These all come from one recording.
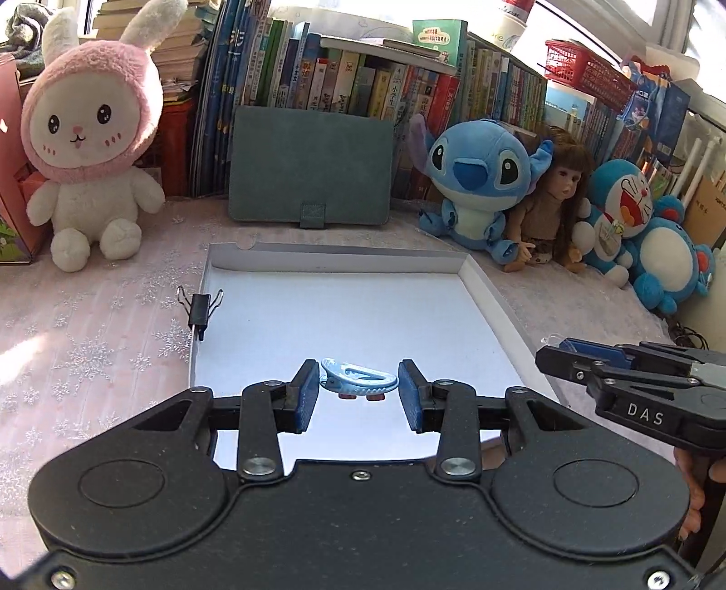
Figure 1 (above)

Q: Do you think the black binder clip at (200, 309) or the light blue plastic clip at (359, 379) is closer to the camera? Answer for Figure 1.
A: The light blue plastic clip.
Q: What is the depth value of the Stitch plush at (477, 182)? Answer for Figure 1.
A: 0.399 m.
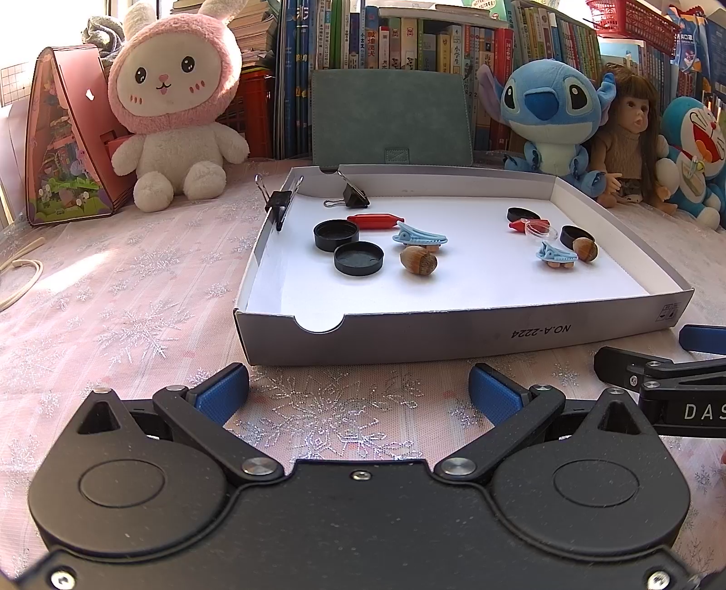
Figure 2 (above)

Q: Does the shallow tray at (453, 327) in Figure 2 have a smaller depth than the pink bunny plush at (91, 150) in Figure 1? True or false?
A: True.
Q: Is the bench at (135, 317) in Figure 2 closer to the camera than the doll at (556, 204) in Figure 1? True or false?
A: True.
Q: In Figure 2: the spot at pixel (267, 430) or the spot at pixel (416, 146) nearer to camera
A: The spot at pixel (267, 430).
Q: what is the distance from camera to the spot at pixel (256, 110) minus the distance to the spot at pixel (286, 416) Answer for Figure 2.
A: 0.275 m.
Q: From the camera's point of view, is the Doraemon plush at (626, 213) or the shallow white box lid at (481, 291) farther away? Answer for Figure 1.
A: The Doraemon plush.
